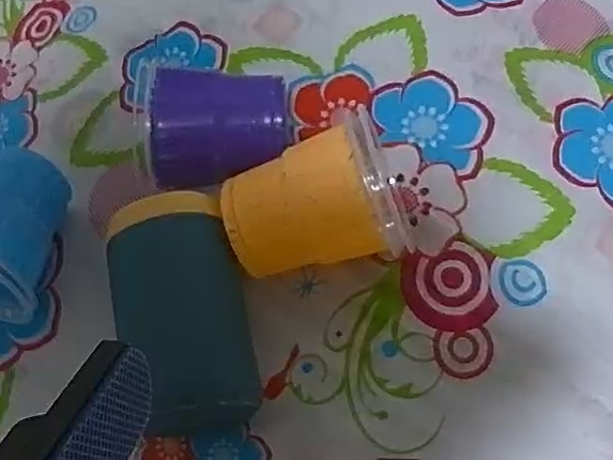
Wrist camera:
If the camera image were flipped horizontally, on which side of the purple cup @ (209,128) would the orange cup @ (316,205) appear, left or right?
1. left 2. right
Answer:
1
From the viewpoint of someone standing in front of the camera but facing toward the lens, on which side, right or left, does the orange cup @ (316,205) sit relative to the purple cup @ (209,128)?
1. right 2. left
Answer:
2
